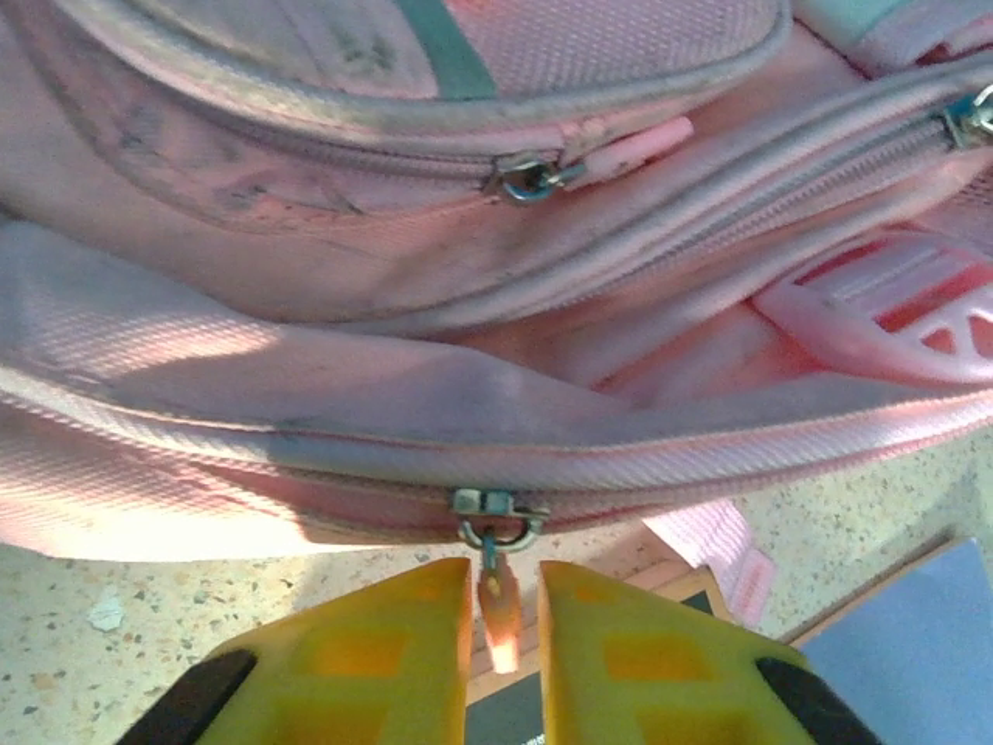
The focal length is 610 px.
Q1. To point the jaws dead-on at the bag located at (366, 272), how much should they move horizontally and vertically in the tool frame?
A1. 2.3 centimeters to the left / 4.2 centimeters up

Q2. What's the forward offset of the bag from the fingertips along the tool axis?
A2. 2.9 centimeters

